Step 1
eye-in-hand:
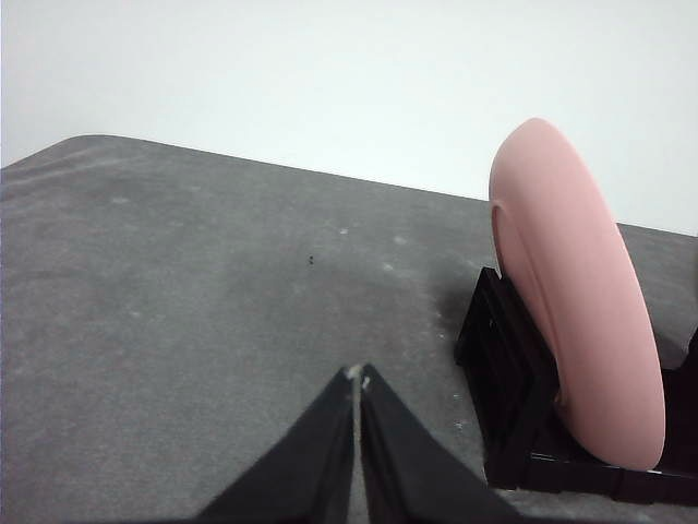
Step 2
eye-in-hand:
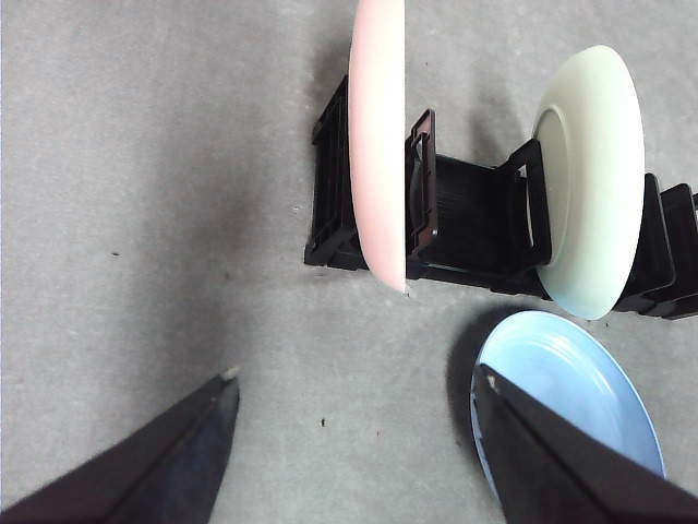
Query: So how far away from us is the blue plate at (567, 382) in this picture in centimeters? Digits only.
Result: 43.9
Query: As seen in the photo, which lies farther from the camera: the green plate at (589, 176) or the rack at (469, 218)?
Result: rack
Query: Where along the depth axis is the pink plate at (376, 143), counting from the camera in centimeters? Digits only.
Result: 23.8
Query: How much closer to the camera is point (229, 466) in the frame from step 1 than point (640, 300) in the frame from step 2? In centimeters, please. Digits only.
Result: 21.1
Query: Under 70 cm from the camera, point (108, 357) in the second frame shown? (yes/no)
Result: yes
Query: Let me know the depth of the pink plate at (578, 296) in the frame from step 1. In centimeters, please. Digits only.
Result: 20.9
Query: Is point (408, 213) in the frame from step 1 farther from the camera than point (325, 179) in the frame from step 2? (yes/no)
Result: yes
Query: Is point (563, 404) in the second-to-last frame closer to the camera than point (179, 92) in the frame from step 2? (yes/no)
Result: yes
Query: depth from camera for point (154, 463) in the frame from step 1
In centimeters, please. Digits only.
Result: 25.8
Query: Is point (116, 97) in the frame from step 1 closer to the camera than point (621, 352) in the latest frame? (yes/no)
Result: no
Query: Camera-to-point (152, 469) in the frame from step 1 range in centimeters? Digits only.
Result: 25.5
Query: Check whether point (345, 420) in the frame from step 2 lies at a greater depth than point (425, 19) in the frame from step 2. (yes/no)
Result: no
